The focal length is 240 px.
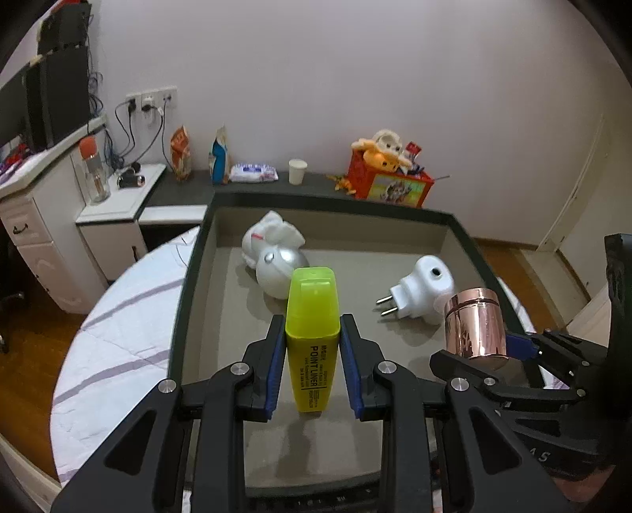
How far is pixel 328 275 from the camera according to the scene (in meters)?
0.12

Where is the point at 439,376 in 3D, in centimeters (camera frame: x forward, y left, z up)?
(12.6, -8.2, -7.4)

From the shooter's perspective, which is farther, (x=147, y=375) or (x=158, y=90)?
(x=158, y=90)

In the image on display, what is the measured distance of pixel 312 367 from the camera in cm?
11.0

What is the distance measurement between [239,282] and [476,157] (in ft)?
4.92

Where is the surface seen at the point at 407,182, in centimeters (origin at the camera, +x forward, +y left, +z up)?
(89.7, -39.7, 31.3)

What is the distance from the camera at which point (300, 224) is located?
24.6 cm

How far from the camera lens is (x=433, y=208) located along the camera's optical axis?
1.34 metres

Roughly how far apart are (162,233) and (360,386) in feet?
2.82

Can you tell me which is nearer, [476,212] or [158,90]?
[158,90]

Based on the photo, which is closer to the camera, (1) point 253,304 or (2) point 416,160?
(1) point 253,304

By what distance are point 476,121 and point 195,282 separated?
57.00 inches

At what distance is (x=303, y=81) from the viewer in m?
0.76

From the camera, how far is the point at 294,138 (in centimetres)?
93.7

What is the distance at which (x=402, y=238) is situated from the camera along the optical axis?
0.27 metres

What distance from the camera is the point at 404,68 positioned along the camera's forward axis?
28.83 inches

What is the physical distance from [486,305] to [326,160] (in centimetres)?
102.4

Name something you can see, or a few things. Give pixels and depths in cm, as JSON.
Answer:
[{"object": "yellow highlighter", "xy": [312, 336], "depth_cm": 9.9}, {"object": "striped white cover", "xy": [119, 316], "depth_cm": 16.1}]
